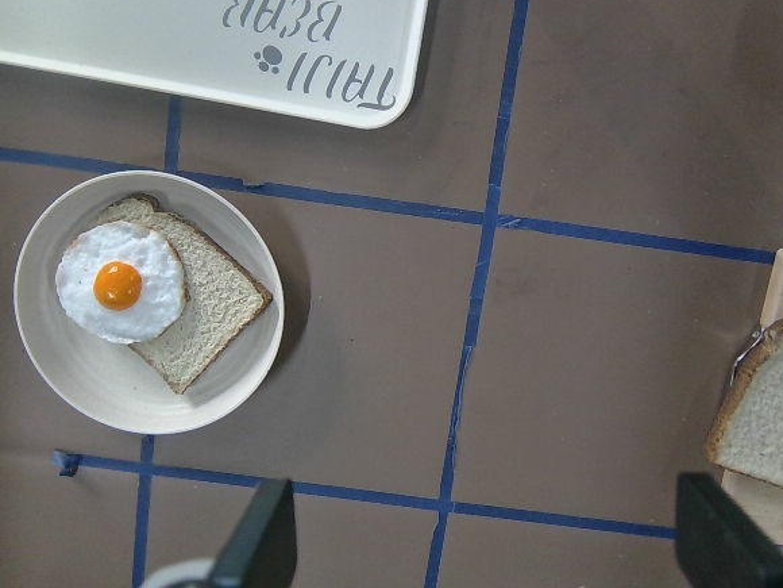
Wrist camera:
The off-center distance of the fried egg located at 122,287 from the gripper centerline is 23.8 centimeters to the left.
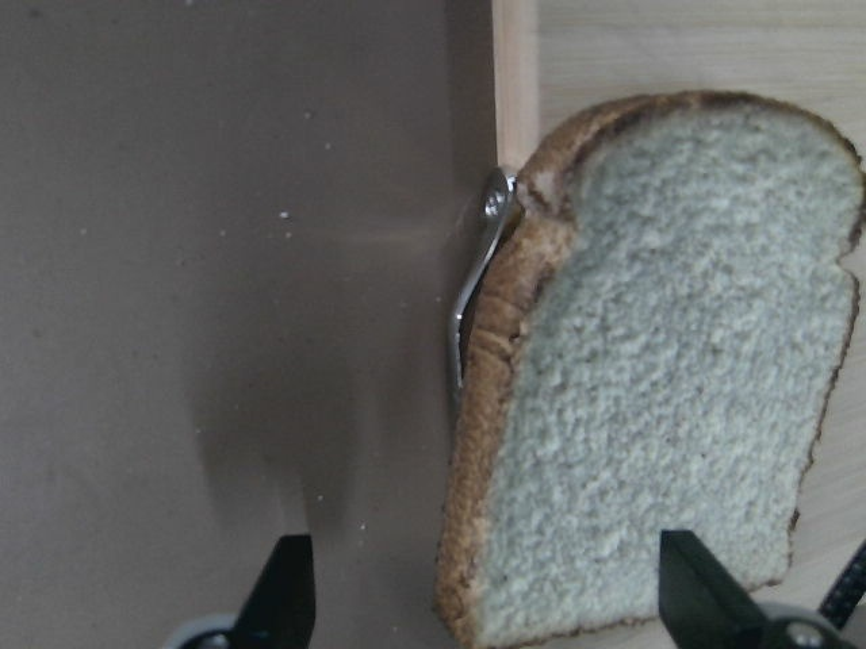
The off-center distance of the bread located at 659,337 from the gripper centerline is 4.0 centimeters to the right.
